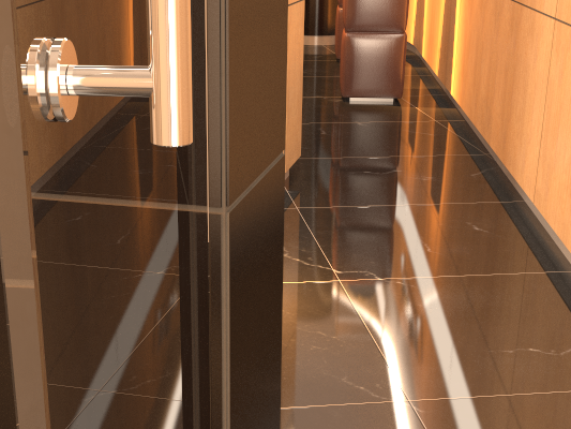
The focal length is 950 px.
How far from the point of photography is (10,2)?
18.5 inches

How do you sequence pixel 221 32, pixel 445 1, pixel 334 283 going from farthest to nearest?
pixel 445 1, pixel 334 283, pixel 221 32

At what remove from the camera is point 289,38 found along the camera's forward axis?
4754 mm

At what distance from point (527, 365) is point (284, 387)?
0.81 meters

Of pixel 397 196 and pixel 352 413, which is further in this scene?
pixel 397 196

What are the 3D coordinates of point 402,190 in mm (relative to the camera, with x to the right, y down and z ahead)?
(613, -124, 5031)

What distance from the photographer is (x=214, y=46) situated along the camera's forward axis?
1.34 meters

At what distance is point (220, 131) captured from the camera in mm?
1371

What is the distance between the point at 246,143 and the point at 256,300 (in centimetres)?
30

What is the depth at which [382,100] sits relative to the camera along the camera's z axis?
7481 millimetres

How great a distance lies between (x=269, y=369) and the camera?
1.79 metres

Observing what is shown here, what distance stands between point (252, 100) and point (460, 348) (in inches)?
74.3

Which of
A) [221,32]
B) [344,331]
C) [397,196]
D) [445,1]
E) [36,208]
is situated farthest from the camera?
[445,1]

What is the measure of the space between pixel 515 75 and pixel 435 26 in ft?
11.3

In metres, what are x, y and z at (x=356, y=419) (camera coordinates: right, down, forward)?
(0.20, 0.59, 2.68)

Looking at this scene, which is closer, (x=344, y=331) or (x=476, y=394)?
(x=476, y=394)

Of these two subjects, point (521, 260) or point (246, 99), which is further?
point (521, 260)

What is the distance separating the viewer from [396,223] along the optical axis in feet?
14.7

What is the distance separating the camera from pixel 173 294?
3.42 ft

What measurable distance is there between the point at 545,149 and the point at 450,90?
3.05 meters

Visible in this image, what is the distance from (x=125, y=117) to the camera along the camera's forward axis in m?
0.76

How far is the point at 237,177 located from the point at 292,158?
364 centimetres

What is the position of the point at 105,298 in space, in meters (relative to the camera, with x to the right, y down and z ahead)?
(-0.13, 0.06, 0.69)
